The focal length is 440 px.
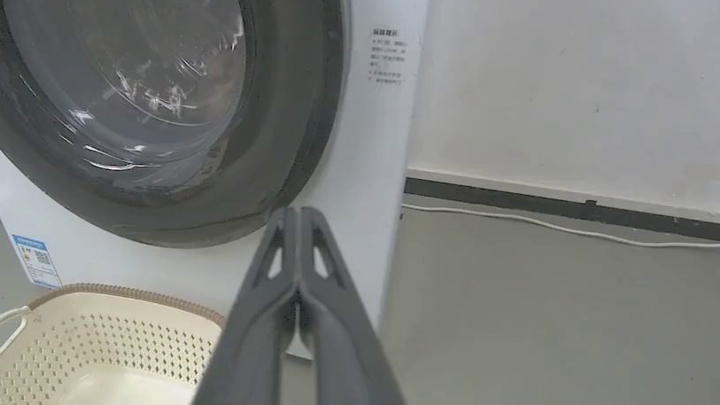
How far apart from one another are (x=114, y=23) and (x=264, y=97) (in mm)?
225

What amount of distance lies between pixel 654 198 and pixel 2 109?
118.2 centimetres

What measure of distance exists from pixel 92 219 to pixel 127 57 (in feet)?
0.68

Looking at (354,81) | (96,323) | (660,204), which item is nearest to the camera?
(354,81)

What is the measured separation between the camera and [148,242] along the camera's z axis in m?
0.50

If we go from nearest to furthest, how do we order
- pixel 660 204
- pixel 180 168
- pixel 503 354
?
pixel 180 168, pixel 503 354, pixel 660 204

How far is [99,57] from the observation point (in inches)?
18.59

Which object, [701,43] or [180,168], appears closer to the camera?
[180,168]

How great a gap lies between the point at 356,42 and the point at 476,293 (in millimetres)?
585

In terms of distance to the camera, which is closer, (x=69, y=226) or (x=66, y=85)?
(x=66, y=85)

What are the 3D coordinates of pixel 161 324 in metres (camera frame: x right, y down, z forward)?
(-0.269, 0.168, 0.558)

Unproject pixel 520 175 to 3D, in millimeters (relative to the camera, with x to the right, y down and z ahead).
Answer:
(346, -61, 1021)

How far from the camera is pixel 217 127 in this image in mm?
472

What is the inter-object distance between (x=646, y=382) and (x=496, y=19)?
0.66m

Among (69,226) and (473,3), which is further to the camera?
(473,3)

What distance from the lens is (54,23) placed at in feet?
1.48

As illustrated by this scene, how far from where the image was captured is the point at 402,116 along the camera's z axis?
40.9cm

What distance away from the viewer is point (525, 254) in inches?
36.96

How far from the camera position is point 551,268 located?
2.994 feet

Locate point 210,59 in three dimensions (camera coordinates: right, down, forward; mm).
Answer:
(-163, -157, 453)

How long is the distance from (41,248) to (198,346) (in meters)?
0.33

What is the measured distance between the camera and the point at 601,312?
82.4cm

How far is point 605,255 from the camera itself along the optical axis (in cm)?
96.0
